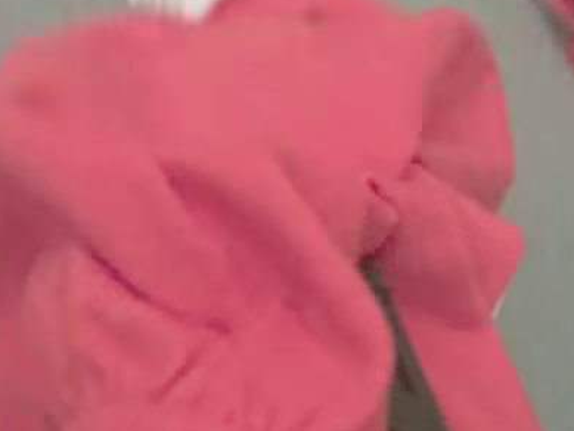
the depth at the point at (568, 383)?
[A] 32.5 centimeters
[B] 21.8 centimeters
A
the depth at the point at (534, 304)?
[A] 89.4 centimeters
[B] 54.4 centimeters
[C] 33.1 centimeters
C
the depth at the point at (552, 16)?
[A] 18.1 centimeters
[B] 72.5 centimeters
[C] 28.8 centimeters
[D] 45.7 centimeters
D
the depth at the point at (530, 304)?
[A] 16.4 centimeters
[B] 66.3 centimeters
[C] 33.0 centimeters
C
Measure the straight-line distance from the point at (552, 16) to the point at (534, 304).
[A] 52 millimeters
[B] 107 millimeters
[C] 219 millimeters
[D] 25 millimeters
C
